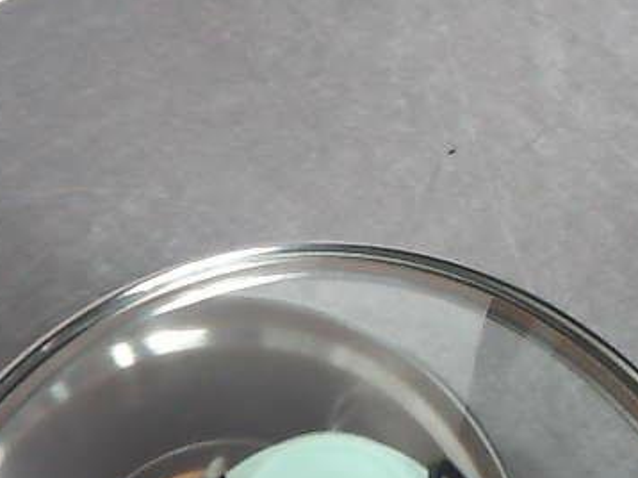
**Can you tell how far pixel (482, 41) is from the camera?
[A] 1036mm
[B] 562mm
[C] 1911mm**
[B]

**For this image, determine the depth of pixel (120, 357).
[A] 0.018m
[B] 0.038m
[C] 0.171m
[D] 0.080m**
[C]

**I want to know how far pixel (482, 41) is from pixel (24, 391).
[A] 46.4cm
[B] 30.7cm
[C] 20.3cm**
[A]

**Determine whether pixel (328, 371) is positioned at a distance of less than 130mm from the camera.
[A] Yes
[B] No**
[B]

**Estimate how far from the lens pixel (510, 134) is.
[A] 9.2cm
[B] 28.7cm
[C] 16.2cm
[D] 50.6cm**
[D]

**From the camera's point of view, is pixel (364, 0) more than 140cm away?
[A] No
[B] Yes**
[A]

